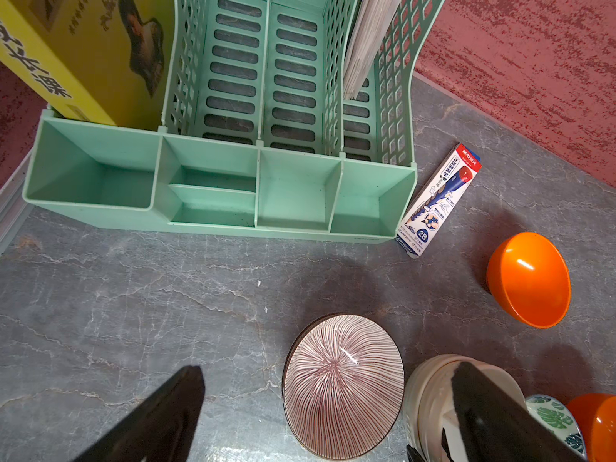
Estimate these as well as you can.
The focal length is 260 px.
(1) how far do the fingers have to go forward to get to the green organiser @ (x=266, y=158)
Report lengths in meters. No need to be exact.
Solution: 0.19 meters.
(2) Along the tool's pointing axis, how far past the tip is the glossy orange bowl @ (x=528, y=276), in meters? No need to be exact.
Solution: Estimated 0.24 meters.
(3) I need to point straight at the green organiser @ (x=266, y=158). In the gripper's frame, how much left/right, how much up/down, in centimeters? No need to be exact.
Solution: To line the gripper up with the green organiser @ (x=266, y=158) in its own frame, it should move 6 centimeters to the left and 3 centimeters up.
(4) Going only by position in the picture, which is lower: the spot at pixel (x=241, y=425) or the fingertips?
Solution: The spot at pixel (x=241, y=425) is lower in the picture.
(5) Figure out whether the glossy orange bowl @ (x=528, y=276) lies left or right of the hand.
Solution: Right, I think.
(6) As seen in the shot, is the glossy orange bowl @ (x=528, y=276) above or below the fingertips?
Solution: The glossy orange bowl @ (x=528, y=276) appears above the fingertips in the shot.
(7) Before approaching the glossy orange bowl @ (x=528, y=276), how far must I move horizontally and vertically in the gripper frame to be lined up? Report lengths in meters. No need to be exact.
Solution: Move 0.29 meters to the right and 0.14 meters down.
